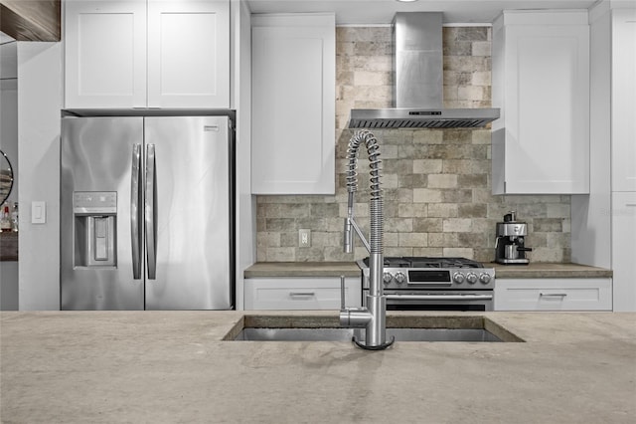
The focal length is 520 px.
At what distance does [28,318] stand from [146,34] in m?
2.05

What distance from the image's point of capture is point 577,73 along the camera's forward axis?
3.49 metres

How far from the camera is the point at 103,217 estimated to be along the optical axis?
3064mm

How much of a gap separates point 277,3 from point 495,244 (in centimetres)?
226

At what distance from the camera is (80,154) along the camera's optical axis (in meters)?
3.02

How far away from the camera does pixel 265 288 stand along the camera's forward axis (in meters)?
3.25

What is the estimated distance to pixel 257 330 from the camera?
5.65ft

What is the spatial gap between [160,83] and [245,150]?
2.14 ft

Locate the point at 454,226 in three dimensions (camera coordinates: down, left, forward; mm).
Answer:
(106, -1002, 3838)

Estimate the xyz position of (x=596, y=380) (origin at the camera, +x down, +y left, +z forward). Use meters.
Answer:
(0.33, -0.54, 1.01)

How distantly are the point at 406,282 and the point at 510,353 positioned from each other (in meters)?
1.95

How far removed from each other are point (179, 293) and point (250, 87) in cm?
145

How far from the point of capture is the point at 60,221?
3.07 metres

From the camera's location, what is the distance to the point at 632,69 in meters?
3.25

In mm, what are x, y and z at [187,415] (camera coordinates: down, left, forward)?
(330, 212, 851)

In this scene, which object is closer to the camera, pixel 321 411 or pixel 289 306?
pixel 321 411

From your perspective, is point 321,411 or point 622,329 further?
point 622,329

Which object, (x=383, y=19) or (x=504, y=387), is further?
(x=383, y=19)

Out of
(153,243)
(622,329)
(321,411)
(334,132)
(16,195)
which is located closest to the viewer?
(321,411)

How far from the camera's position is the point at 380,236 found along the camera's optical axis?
136 cm

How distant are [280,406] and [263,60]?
9.92 ft

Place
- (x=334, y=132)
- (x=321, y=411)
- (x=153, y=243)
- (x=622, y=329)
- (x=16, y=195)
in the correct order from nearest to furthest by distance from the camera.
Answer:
(x=321, y=411) → (x=622, y=329) → (x=153, y=243) → (x=334, y=132) → (x=16, y=195)

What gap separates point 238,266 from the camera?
313 cm
